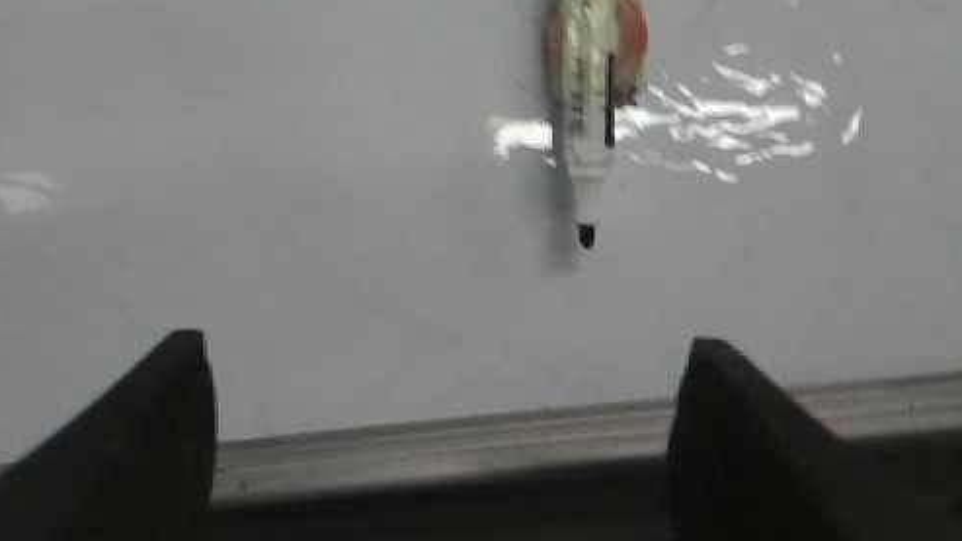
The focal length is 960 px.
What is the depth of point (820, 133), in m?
0.300
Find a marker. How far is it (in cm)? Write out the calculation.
Location: (596, 41)
Endpoints: (557, 11), (641, 11)
Span in pixels = 641 - 557 = 84 px
True span ≈ 2.4 cm
Depth = focal length * true span / span in pixels = 960 * 2.4 / 84 = 27.4 cm
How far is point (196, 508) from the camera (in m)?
0.105
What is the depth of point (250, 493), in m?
0.295
